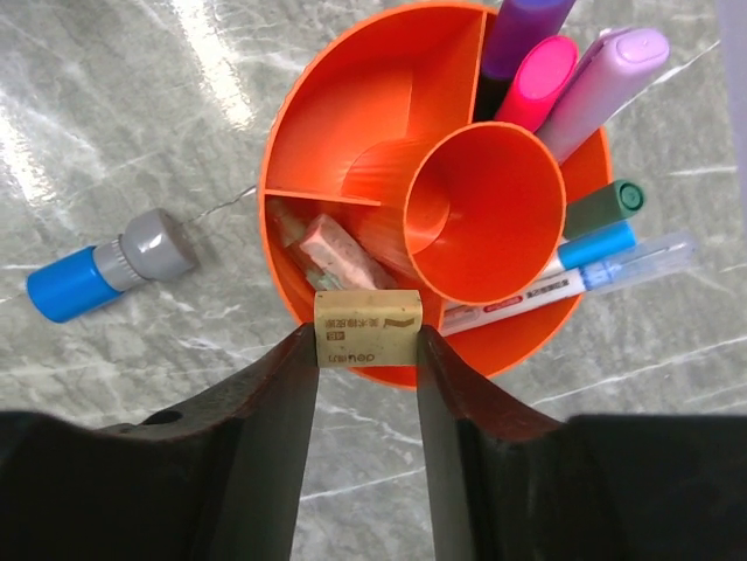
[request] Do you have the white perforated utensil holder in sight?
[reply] No.
[request] Point to the orange holder.
[reply] x=306, y=140
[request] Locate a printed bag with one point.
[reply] I don't see any printed bag in this image.
